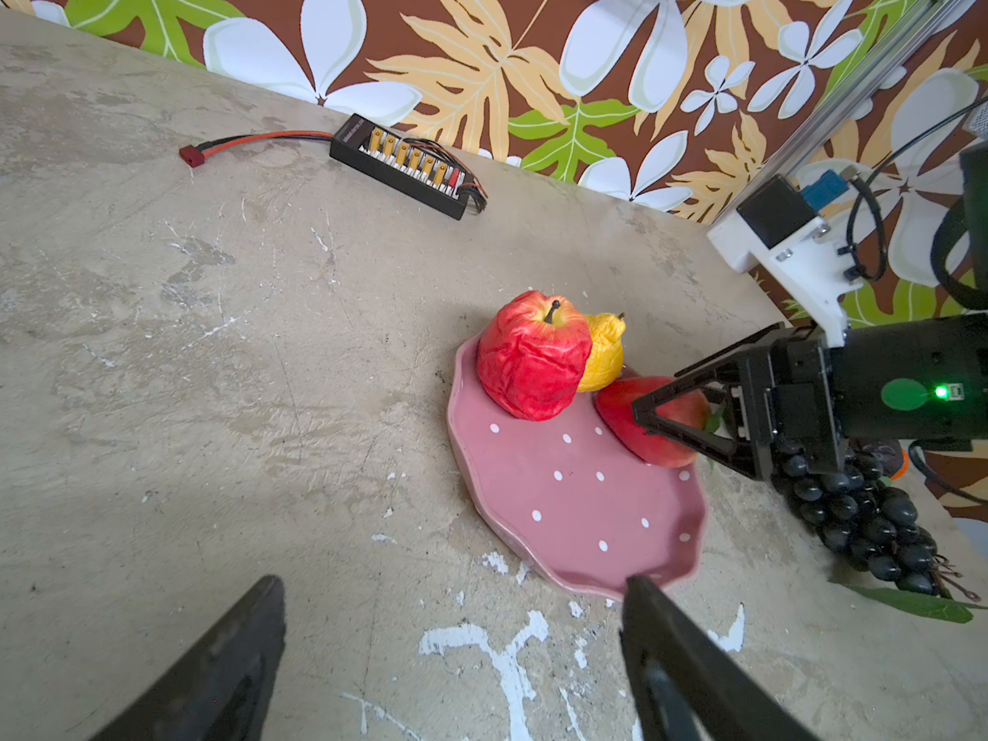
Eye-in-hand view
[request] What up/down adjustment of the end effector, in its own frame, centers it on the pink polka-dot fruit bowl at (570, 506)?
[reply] 0.103 m down.
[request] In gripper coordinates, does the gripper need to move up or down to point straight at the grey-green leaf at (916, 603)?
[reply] Down.
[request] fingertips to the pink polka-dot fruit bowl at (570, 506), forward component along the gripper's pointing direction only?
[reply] 0.132 m.
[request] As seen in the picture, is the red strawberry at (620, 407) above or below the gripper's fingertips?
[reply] Above.
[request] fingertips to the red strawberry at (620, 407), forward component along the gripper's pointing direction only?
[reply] 0.191 m.
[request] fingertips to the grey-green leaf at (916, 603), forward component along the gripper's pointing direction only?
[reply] 0.133 m.
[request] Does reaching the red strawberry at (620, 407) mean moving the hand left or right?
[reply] Right.
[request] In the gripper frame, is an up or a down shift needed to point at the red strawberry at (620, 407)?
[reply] Down.
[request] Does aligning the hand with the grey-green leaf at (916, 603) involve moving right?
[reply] Yes.
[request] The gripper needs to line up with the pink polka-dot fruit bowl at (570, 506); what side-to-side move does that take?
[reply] 0.072 m right.
